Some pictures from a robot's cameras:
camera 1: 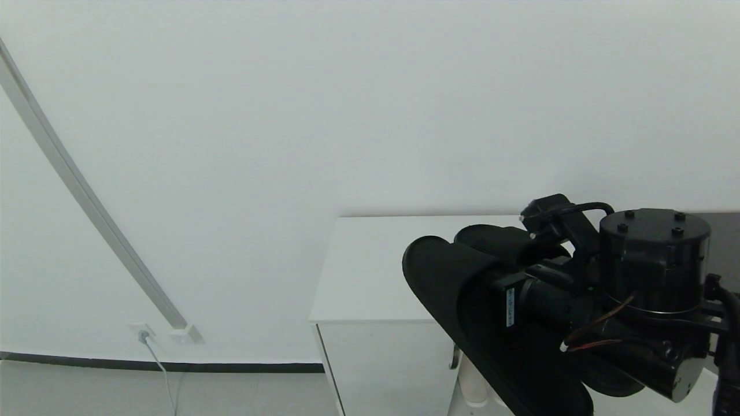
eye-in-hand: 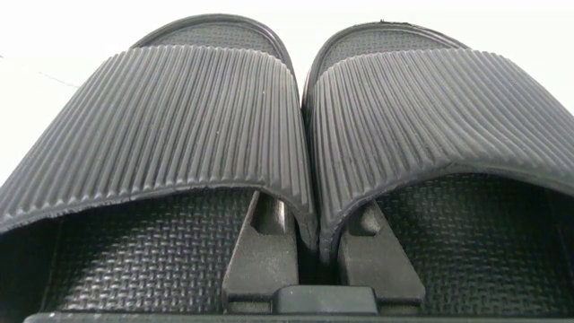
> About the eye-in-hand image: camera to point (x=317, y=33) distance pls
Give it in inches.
15 inches
